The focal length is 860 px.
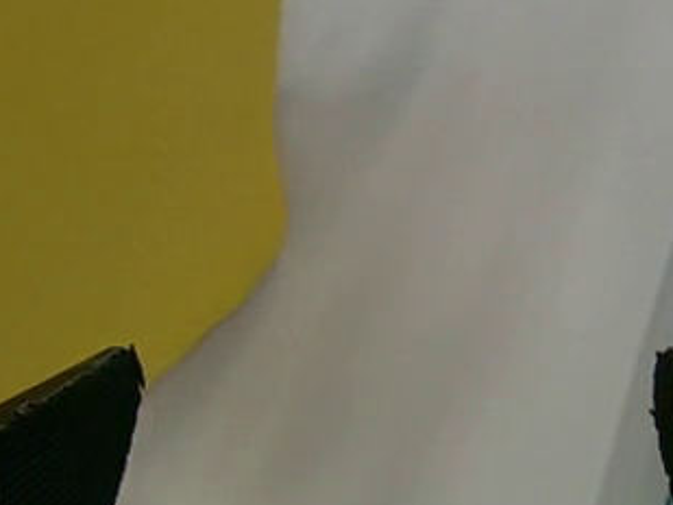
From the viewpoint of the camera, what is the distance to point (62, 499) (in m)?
0.123

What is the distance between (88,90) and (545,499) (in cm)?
28.1

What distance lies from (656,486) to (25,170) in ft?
1.050

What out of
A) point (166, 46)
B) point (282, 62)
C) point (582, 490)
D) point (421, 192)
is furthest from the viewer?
point (282, 62)

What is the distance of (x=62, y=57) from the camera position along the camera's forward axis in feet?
0.948

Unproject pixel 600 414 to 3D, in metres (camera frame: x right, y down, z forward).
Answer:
(0.136, 0.083, 0.428)

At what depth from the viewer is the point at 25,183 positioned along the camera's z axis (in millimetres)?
302

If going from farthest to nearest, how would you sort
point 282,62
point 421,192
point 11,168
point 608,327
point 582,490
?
point 282,62, point 421,192, point 608,327, point 582,490, point 11,168

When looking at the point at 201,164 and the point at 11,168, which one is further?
the point at 201,164

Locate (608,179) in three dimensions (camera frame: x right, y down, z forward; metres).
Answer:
(0.160, -0.043, 0.490)

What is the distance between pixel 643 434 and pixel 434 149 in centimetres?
20.2

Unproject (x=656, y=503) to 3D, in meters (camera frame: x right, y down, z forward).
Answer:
(0.157, 0.124, 0.406)

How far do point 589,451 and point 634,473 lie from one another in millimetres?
24

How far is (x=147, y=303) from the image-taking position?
0.393 meters

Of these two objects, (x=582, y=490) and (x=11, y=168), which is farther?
(x=582, y=490)

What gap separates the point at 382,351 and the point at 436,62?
0.646ft

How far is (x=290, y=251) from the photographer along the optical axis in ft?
1.588

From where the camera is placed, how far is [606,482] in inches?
16.25

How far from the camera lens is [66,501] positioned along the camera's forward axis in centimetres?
12.4

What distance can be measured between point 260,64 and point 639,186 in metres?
0.242

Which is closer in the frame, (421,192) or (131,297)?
(131,297)

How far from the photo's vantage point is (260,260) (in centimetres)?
46.7

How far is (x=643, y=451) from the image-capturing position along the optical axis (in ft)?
1.370
